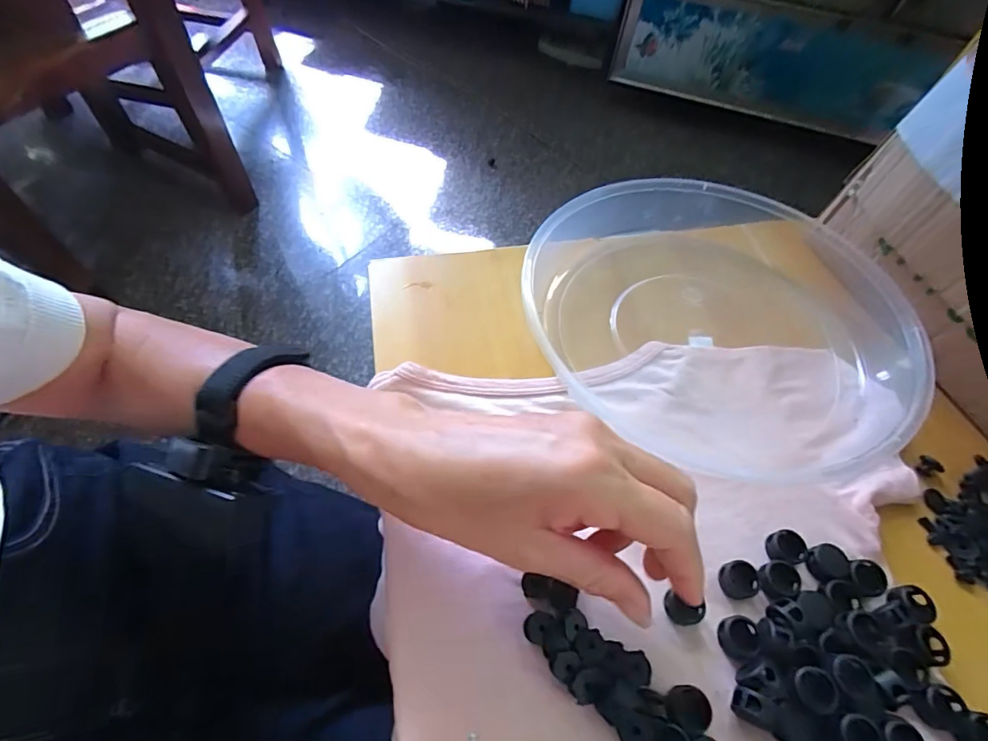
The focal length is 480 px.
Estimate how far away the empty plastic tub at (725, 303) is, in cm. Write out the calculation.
Edge pixels: (536, 231), (922, 425)
Real span ~ 28.8 cm
Span in the image = sqrt((922 - 536)**2 + (425 - 231)**2) = 432 px
Distance from the camera = focal length * real span / span in the image = 480 * 28.8 / 432 = 32.0 cm
